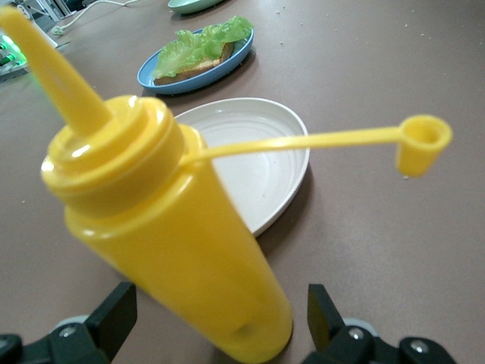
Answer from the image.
Distance-wise, which is closer to the fingertips: the yellow plastic squeeze bottle at (x=159, y=216) or the lettuce at (x=191, y=49)?
The yellow plastic squeeze bottle

